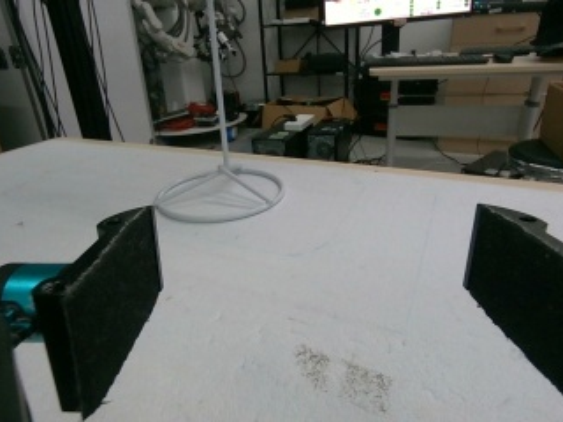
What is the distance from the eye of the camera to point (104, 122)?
1435 mm

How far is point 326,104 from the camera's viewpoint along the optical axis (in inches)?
106.22

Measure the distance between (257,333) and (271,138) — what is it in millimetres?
1517

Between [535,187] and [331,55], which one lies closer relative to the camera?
[535,187]

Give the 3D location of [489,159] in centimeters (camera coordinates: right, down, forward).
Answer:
(116.4, -29.0, 215.5)

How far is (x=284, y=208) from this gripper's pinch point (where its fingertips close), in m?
0.26

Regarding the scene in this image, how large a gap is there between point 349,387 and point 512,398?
73mm

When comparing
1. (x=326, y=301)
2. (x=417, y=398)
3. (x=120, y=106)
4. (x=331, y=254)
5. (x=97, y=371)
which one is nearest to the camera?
(x=97, y=371)

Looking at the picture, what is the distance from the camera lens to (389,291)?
249 mm

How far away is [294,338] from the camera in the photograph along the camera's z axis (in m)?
0.21

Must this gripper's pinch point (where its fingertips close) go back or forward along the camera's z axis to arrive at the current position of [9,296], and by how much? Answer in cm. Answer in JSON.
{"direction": "back", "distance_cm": 4.3}

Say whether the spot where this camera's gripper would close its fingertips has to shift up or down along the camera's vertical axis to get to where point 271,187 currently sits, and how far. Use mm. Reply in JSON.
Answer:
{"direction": "up", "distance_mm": 33}

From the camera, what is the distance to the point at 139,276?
89mm

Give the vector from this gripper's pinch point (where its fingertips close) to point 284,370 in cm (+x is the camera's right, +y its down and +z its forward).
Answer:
(-0.5, 7.5, 8.3)

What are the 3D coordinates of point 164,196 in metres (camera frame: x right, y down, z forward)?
(-0.126, -0.016, 0.410)

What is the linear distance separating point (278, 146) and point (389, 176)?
1.28 m

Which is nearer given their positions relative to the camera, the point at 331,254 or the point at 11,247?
the point at 331,254

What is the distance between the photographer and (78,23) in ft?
4.15

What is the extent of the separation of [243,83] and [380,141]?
4.825 feet

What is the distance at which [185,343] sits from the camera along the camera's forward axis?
0.707 feet

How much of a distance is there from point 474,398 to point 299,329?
91 mm

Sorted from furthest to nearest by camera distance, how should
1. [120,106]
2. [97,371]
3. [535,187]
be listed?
[120,106] > [535,187] > [97,371]

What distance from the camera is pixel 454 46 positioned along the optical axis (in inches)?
86.71

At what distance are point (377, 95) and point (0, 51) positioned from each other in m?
2.29

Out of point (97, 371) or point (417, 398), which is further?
point (417, 398)

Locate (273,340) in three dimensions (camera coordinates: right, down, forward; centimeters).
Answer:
(-0.4, 7.2, 21.4)

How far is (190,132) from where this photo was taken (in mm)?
2862
